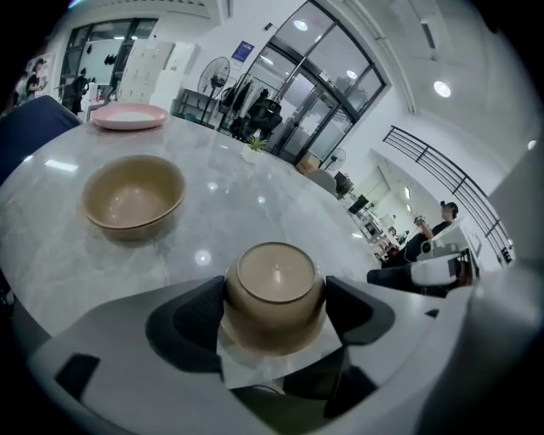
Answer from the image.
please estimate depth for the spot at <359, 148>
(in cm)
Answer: 383.9 centimetres
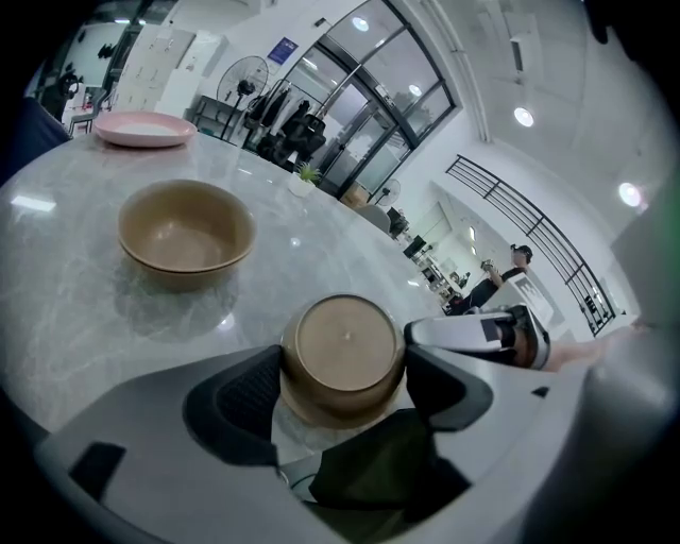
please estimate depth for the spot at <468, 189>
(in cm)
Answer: 363.8 centimetres
